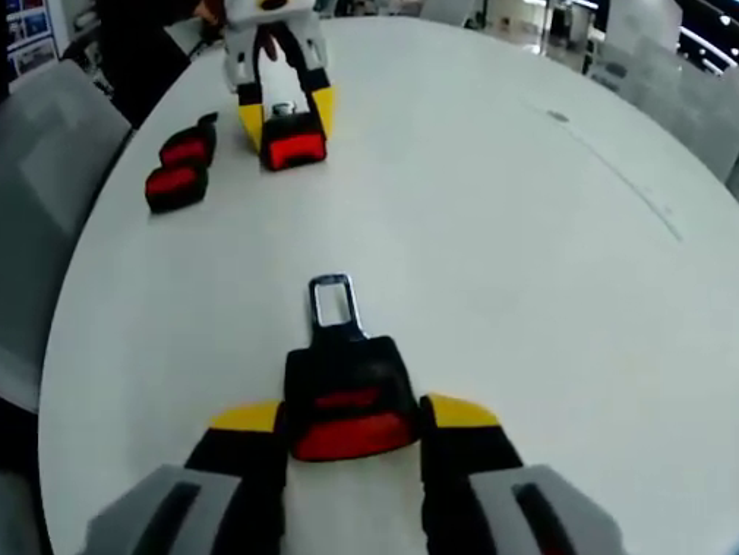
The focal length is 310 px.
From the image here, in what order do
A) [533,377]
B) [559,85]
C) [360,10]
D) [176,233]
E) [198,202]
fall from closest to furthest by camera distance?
[533,377] < [176,233] < [198,202] < [559,85] < [360,10]

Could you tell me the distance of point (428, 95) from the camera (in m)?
0.361

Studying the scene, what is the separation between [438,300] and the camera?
0.165 meters

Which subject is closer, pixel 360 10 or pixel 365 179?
pixel 365 179

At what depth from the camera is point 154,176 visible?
0.636ft

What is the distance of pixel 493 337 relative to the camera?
15.1 cm

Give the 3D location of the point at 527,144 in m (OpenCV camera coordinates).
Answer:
(0.178, -0.144, 0.288)

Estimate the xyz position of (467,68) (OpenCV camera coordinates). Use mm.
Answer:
(206, -411, 492)

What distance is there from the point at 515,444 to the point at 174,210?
279mm

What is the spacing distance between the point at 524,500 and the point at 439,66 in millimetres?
632

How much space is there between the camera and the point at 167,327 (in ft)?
0.488

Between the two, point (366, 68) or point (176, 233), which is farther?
point (366, 68)

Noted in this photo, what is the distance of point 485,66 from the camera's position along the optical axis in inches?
20.45

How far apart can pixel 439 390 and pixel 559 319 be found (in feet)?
0.283

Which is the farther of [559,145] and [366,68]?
[366,68]

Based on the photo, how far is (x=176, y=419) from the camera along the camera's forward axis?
0.118m

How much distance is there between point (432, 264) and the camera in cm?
18.0

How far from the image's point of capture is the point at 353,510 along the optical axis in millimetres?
100

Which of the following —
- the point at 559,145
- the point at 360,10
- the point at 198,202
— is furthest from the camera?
the point at 360,10

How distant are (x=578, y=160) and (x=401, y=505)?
14.36 inches

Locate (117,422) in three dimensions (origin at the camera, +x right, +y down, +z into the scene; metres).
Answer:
(-0.131, 0.080, 0.110)

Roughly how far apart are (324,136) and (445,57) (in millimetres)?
526

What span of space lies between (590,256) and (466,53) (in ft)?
2.255
